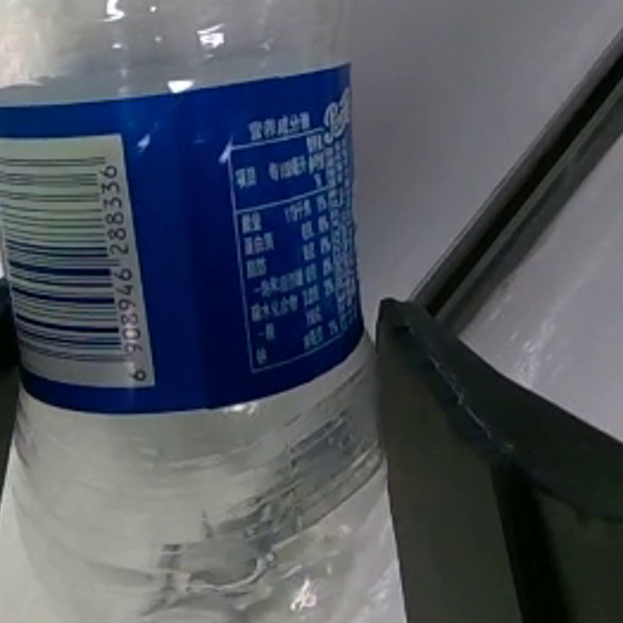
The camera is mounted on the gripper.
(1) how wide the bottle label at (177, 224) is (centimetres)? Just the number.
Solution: 4.8
